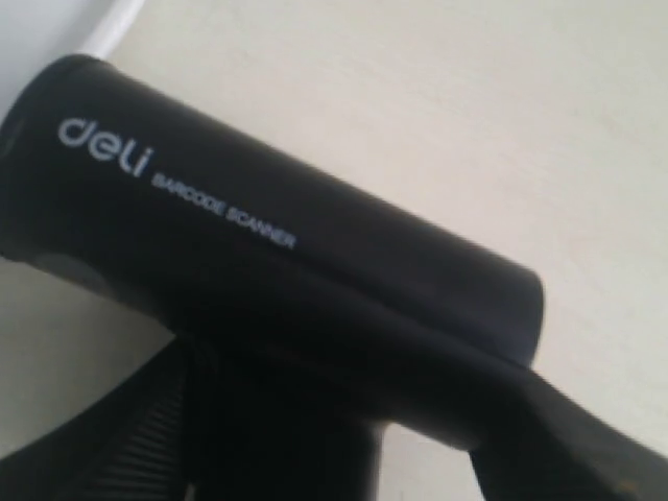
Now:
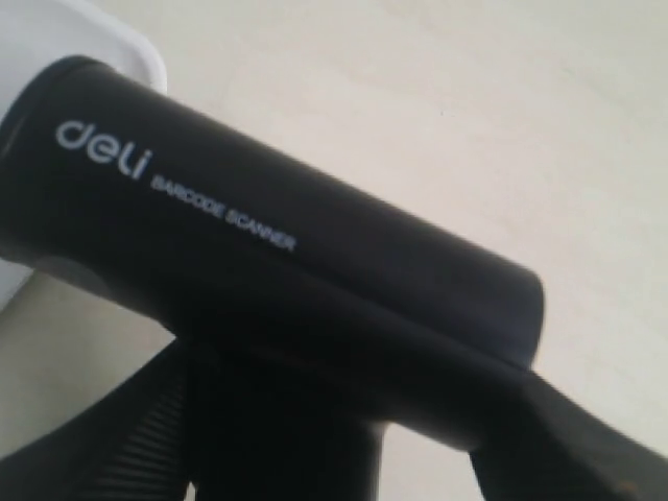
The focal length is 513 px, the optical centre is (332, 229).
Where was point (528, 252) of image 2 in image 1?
[624, 163]
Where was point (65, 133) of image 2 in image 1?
moved
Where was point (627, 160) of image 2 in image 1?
out of view
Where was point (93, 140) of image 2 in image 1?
moved
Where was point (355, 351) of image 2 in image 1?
moved
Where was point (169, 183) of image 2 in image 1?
moved
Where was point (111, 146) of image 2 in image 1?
moved
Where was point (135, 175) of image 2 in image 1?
moved
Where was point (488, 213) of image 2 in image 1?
[569, 115]
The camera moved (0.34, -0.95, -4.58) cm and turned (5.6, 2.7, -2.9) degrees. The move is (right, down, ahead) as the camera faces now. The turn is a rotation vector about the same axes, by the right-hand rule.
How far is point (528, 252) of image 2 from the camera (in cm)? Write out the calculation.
In image 1: (624, 163)
Lens distortion: small
With the camera's turn undone = (624, 163) rotated by (-5.6, -2.7, 2.9) degrees = (593, 228)
Parallax in x = 593 - 528 = 65 px
Pixels from centre = 593 - 332 = 261 px
Depth = (focal length · move right - pixels from centre · move ahead) / parallax = (513 · 0.34 - 261 · (-4.58)) / 65 = (174.42 - (-1195.38)) / 65 = 1369.8 / 65 = 21.1 cm
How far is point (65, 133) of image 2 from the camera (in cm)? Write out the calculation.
In image 1: it moved, so can't triangulate
Estimated depth ≈ 9.1 cm
